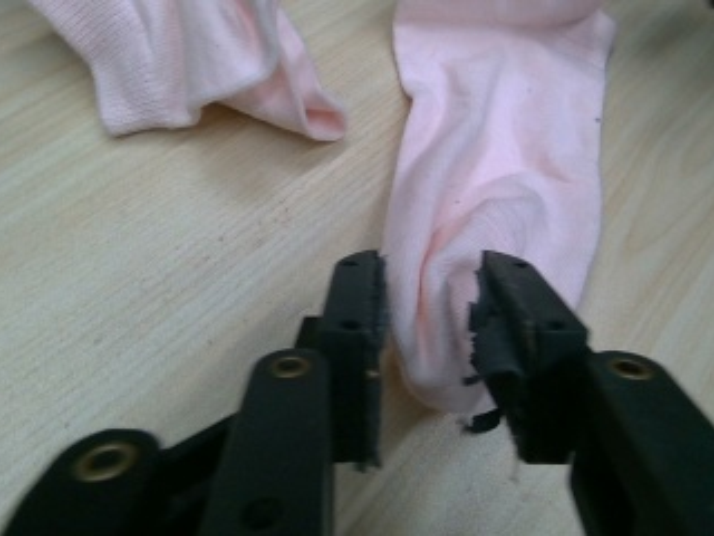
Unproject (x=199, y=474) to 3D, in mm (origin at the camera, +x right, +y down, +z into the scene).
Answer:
(-21, 27, 65)

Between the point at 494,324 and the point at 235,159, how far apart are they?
97 millimetres

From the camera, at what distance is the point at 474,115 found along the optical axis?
0.15 metres

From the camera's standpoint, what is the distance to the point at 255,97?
138 millimetres

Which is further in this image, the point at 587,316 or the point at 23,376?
the point at 587,316

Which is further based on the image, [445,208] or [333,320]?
[445,208]

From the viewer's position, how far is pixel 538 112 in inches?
6.50

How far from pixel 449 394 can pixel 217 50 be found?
99 mm

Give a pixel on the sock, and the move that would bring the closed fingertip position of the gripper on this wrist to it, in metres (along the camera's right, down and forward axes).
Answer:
[496, 168], offset (0.026, -0.038, 0.035)

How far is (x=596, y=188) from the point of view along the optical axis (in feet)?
0.51

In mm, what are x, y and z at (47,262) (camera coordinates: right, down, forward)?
(-77, -1, 126)

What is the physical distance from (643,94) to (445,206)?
0.12m

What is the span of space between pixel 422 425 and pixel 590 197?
0.298 ft

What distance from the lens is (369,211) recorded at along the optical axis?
0.14m

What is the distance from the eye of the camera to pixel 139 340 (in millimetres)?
120

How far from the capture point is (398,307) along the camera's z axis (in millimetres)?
100

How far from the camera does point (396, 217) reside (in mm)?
125

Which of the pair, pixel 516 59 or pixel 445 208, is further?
pixel 516 59
